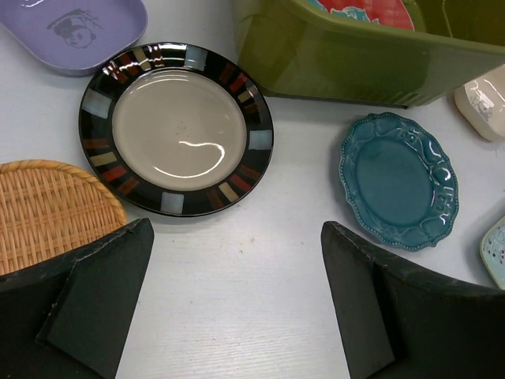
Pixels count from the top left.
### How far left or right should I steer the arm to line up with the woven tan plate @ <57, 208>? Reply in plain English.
Measured left/right from the fingertips, the woven tan plate @ <57, 208> sits 7.4 inches to the left.

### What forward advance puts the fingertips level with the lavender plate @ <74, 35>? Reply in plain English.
To be level with the lavender plate @ <74, 35>, the gripper must still advance 12.0 inches.

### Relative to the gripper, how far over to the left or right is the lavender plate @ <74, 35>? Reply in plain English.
The lateral shift required before the jaws line up with the lavender plate @ <74, 35> is 8.2 inches to the left.

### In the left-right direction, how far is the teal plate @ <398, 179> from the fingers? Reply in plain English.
The lateral move that lines the hand up with the teal plate @ <398, 179> is 9.0 inches to the right.

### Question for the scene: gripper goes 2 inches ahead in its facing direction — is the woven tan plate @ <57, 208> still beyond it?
yes

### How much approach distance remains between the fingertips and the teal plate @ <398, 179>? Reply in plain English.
Ignoring sideways offset, the teal plate @ <398, 179> is ahead of the fingertips along the tool axis by 8.7 inches.

